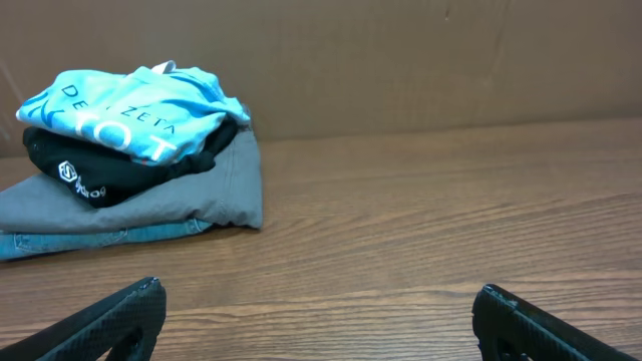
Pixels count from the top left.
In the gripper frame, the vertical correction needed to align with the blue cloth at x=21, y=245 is 0.13 m down.
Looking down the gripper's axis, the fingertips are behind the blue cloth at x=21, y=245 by 0.20 m.
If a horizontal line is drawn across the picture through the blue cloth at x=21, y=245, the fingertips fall below it.
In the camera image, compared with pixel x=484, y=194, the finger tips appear lower.
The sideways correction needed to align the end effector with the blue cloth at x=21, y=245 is 0.31 m left.
